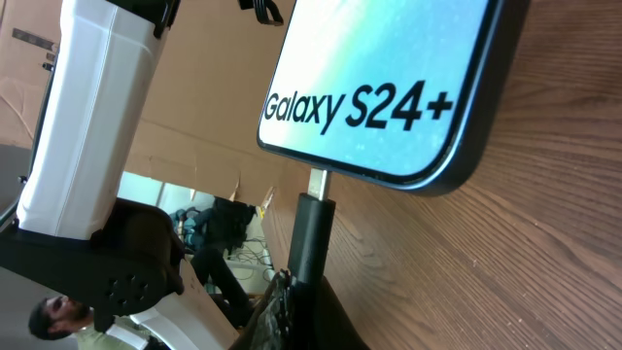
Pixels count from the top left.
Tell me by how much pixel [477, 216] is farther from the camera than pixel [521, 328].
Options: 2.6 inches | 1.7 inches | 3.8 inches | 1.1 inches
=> 2.6 inches
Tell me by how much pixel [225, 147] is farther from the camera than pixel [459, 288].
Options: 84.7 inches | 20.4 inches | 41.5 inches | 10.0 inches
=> 20.4 inches
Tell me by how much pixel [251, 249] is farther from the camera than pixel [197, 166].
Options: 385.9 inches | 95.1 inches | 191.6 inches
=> 95.1 inches
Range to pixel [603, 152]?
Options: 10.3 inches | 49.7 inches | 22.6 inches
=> 10.3 inches
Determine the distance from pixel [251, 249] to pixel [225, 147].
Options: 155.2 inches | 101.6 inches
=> 101.6 inches
